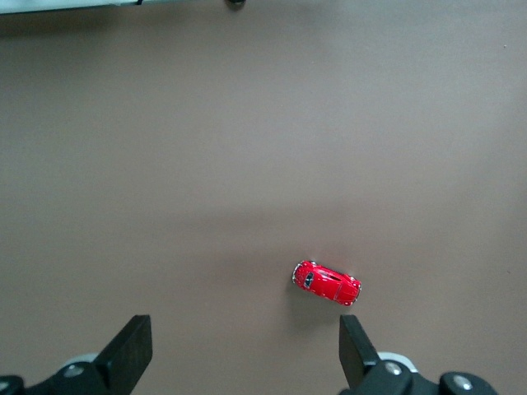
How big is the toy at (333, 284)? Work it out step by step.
Actual size ≈ 10.8 cm
Endpoints: (294, 270), (358, 294)
Size in the image = √((358 - 294)² + (294 - 270)²) = 68 px
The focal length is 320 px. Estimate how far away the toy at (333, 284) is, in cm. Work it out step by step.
Depth = focal length · actual size / size in the image = 320 · 10.8 / 68 = 50.8 cm
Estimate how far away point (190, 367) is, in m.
0.554
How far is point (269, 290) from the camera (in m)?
0.536
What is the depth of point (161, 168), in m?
0.519
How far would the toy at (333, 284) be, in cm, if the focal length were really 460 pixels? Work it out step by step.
Depth = focal length · actual size / size in the image = 460 · 10.8 / 68 = 73.1 cm
